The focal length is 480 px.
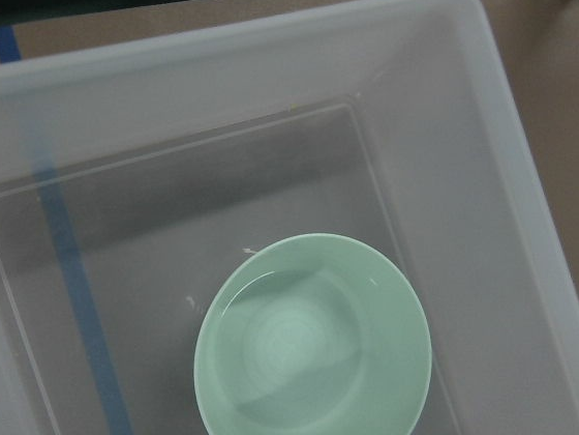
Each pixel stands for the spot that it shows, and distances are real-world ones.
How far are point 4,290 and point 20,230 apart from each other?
0.029 metres

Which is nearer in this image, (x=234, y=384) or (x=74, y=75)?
(x=74, y=75)

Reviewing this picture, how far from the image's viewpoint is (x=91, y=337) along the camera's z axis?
23.6cm

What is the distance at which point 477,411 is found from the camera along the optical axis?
28.6 cm

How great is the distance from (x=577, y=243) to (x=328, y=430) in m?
0.232

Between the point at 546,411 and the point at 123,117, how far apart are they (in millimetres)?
247

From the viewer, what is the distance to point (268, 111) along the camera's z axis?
27.3 centimetres

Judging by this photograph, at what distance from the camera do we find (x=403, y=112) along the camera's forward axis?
0.878 feet

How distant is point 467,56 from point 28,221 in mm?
222

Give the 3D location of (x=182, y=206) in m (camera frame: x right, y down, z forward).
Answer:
(-0.057, -0.006, 0.258)

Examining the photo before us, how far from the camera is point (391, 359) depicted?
0.262 metres

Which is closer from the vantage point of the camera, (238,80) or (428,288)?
(238,80)

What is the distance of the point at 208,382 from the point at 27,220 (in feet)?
0.392

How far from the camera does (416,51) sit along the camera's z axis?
0.793ft

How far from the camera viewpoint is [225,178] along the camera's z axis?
0.268 m

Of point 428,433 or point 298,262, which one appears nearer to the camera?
point 298,262

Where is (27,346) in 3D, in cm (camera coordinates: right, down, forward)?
(-12.4, 6.1, 22.6)

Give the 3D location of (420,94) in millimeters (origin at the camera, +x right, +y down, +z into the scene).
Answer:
(68, -64, 253)

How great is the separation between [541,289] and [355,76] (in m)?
0.144

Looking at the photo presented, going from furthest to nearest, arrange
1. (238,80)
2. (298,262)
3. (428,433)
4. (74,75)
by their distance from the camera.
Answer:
(428,433) > (298,262) > (238,80) > (74,75)

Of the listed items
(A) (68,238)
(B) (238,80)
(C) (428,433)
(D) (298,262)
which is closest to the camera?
(B) (238,80)

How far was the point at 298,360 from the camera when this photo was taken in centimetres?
26.8

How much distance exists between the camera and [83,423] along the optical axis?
0.230m
